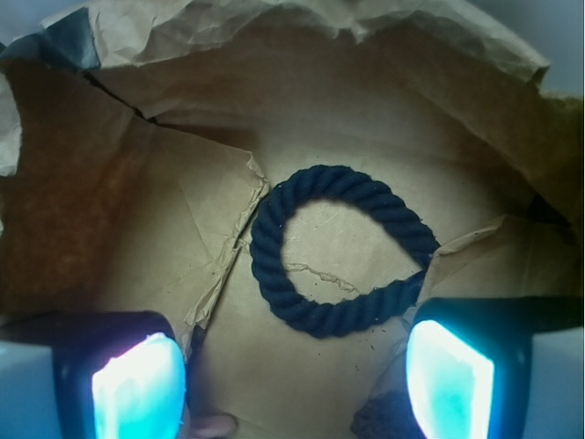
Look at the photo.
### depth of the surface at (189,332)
around 15.7 cm

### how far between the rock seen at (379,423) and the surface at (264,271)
around 9.0 cm

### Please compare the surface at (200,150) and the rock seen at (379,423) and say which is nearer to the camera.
the rock seen at (379,423)

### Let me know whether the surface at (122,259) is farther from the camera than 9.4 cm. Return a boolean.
true

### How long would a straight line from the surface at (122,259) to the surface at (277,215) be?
around 10.7 cm

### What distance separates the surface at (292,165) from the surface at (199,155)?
around 6.0 cm

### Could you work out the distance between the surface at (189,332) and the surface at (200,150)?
around 10.8 cm

